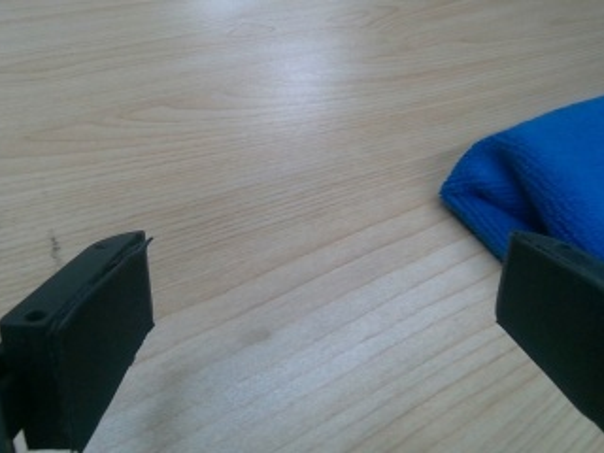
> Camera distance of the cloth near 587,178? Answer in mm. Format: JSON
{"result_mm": 165}
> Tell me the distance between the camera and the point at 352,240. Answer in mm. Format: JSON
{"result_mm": 165}
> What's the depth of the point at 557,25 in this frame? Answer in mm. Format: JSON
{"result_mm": 312}
